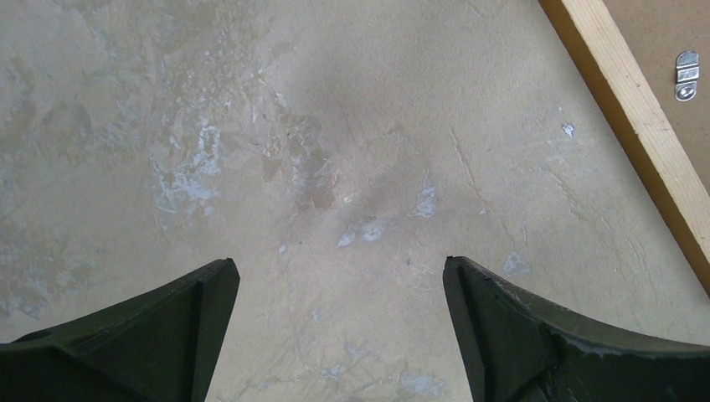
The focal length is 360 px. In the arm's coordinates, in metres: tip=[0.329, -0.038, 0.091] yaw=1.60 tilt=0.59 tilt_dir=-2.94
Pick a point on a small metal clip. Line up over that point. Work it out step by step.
Small metal clip: pixel (686, 62)
Going straight down, the gripper lands at: (361, 214)
Error right in the image ≈ 0.168 m
Error up in the image ≈ 0.086 m
Image right, in the arm's axes = (cos(yaw), sin(yaw)) = (cos(1.60), sin(1.60)) = (-0.029, 1.000)
Image up, in the arm's axes = (-sin(yaw), cos(yaw)) = (-1.000, -0.029)
Move = error right · image right + error up · image up = 0.168 · (-0.029, 1.000) + 0.086 · (-1.000, -0.029) = (-0.091, 0.166) m
New position = tip + move = (0.329, -0.038) + (-0.091, 0.166) = (0.238, 0.128) m
Length of the move = √((-0.091)² + 0.166²) = 0.189 m
Lined up before moving (within 0.02 m)? 0.189 ≥ 0.02, so no
